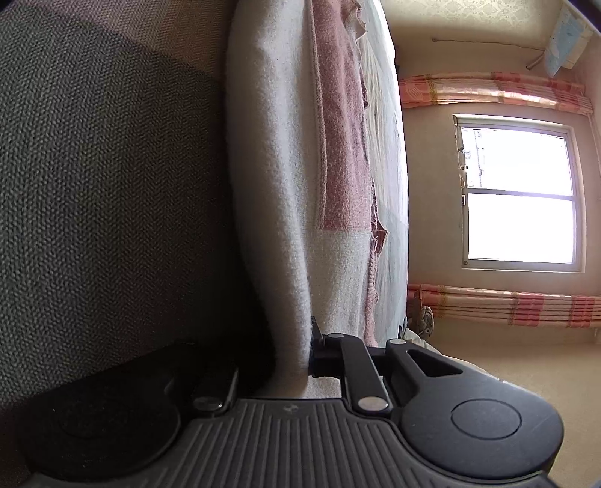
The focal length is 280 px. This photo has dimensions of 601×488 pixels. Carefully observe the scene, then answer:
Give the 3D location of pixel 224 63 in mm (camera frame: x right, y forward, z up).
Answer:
(-28, 95, 82)

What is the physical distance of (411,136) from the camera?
2.20 m

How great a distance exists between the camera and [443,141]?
2.08 metres

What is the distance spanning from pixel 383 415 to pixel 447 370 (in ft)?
0.10

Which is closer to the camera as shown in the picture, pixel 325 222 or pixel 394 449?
pixel 394 449

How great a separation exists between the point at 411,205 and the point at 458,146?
738mm

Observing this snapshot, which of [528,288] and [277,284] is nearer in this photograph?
[277,284]

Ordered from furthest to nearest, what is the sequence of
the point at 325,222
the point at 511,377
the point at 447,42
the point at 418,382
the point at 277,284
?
1. the point at 447,42
2. the point at 511,377
3. the point at 325,222
4. the point at 277,284
5. the point at 418,382

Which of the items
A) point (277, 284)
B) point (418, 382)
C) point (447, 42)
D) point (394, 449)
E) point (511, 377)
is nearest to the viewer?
point (394, 449)

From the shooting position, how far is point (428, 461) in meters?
0.04

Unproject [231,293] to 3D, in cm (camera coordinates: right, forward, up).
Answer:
(-2.6, 12.0, -1.6)

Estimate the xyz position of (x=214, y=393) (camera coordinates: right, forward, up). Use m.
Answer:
(-0.019, 0.061, -0.033)

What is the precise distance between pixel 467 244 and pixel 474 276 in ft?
0.94

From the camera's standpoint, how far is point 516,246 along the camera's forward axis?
6.322 ft

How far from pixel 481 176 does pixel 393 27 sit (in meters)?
1.55

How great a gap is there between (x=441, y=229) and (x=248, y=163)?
8.100 ft

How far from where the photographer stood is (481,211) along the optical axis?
207.8 centimetres

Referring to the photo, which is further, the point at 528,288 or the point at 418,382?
the point at 528,288

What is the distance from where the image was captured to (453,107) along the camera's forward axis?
6.523 ft

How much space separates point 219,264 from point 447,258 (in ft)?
8.12

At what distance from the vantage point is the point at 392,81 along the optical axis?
70.3cm

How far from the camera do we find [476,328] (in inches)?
78.83

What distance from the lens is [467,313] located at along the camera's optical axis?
1.99m
